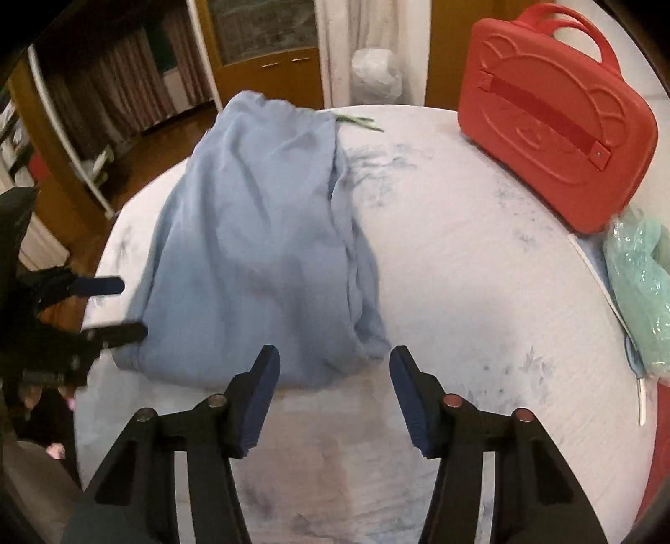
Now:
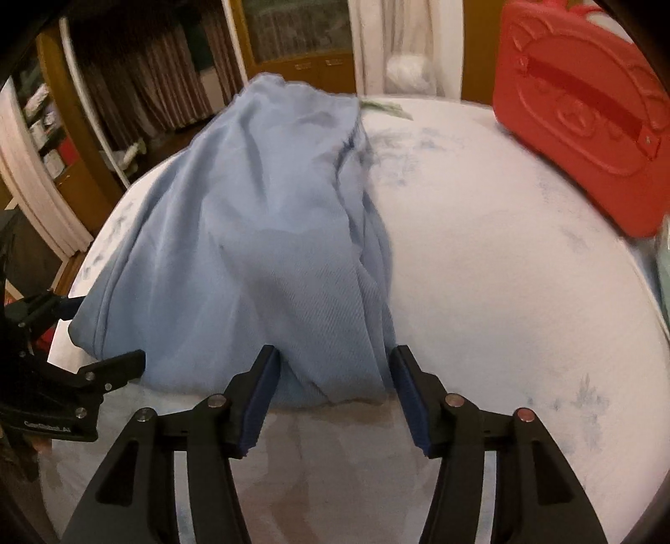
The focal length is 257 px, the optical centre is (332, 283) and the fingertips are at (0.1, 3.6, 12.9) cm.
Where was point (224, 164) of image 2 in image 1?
[227, 194]
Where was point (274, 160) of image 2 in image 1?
[271, 187]
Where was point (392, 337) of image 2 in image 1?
[382, 333]
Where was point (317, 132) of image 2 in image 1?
[303, 156]
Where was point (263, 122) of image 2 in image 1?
[253, 147]
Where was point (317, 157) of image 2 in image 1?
[307, 183]
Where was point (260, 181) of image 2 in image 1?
[263, 210]
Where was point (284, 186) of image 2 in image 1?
[284, 214]
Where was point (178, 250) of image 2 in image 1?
[198, 275]
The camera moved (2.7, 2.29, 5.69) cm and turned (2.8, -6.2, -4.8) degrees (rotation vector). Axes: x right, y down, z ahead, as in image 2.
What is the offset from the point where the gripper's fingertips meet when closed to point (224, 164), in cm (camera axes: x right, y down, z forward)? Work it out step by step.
Match in image 1: (227, 194)
Lens distortion: too large to triangulate
Depth ≈ 20.9 cm
Right of the camera ≈ -10.2 cm
Down from the camera ≈ -11.3 cm
From the fingertips = (right, down, depth) - fingertips = (-10.2, -11.3, 20.9) - (0.1, 3.6, 12.9) = (-10.3, -14.9, 8.0) cm
Between the fingers? no
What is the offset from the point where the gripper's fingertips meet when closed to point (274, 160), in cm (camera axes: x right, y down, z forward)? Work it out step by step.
Match in image 1: (271, 187)
Lens distortion: too large to triangulate
Depth ≈ 20.7 cm
Right of the camera ≈ -5.1 cm
Down from the camera ≈ -11.1 cm
From the fingertips = (right, down, depth) - fingertips = (-5.1, -11.1, 20.7) - (0.1, 3.6, 12.9) = (-5.2, -14.7, 7.8) cm
Between the fingers? no
